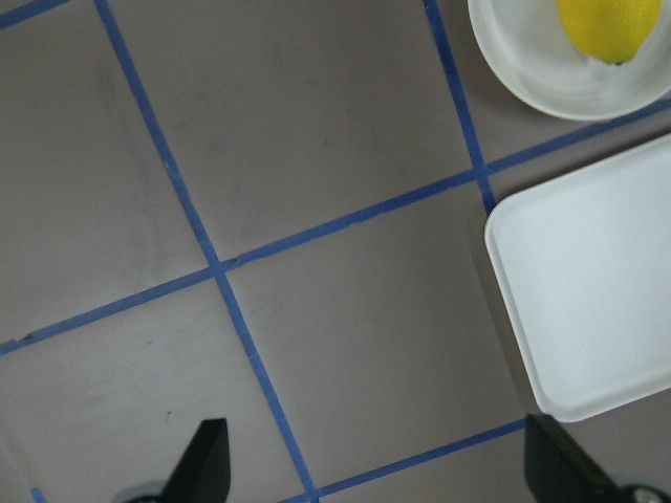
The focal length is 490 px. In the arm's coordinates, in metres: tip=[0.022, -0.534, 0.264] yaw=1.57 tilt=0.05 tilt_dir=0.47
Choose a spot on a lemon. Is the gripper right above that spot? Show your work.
Lemon: at (609, 30)
Going straight down, the gripper lands at: (344, 269)
Gap right in the image ≈ 0.183 m
Gap up in the image ≈ 0.175 m
Image right, in the arm's axes = (cos(yaw), sin(yaw)) = (cos(1.57), sin(1.57)) = (0.001, 1.000)
Image up, in the arm's axes = (-sin(yaw), cos(yaw)) = (-1.000, 0.001)
Move = gap right × image right + gap up × image up = 0.183 × (0.001, 1.000) + 0.175 × (-1.000, 0.001) = (-0.175, 0.183) m
New position = tip + move = (0.022, -0.534) + (-0.175, 0.183) = (-0.153, -0.351) m
Distance to move = √((-0.175)² + 0.183²) = 0.253 m
Lined up (within 0.02 m)? 0.253 ≥ 0.02, so no
